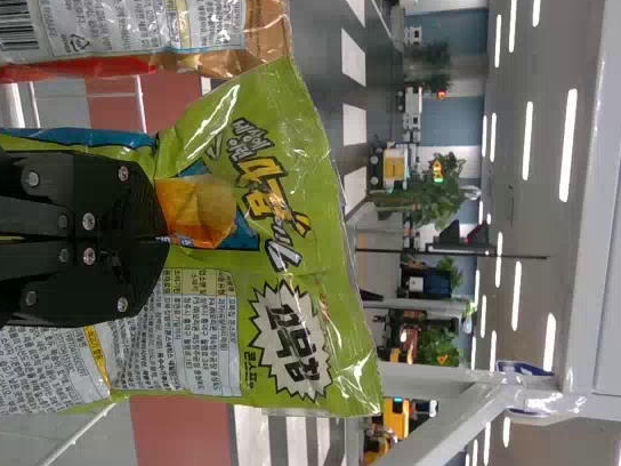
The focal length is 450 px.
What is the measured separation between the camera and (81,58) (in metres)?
0.20

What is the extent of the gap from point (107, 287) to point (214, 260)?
0.06m

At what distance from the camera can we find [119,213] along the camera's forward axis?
0.477 feet

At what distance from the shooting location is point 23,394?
0.20 metres

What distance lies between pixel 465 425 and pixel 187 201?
167 mm

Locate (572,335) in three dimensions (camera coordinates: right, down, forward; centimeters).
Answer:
(12.8, 5.0, 21.5)

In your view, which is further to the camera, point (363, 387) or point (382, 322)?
point (382, 322)

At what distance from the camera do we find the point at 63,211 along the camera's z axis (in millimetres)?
120

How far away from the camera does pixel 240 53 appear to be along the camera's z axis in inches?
9.05

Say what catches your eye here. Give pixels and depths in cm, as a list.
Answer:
- green bag [301, 205]: 19.1 cm

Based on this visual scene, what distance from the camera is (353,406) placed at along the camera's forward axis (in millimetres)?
190

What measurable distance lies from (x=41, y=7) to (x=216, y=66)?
0.254ft

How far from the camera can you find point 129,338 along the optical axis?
208 mm

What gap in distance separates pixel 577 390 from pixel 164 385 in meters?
0.20

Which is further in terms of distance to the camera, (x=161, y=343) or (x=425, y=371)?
(x=425, y=371)

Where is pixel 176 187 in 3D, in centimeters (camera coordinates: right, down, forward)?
(-6.0, -2.0, 20.2)

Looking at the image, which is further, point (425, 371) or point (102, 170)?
point (425, 371)

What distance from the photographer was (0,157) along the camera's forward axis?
10.2cm
